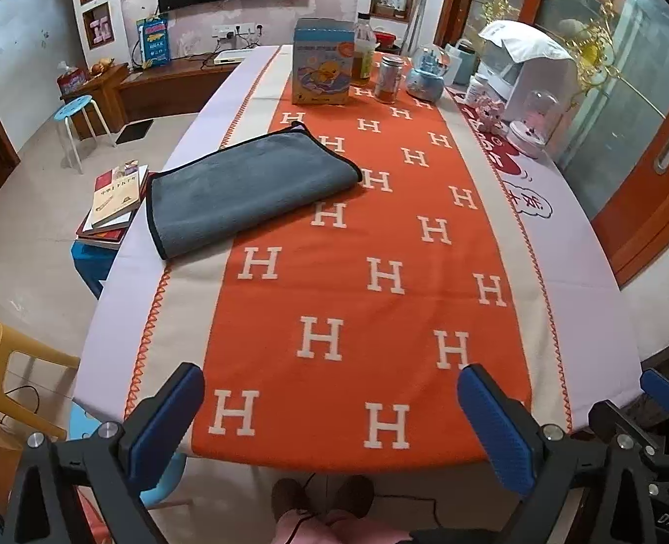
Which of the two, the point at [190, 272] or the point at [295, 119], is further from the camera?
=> point at [295, 119]
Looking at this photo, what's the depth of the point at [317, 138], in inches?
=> 20.1
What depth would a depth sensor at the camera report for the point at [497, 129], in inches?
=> 24.7
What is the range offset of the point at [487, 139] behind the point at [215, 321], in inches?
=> 11.7
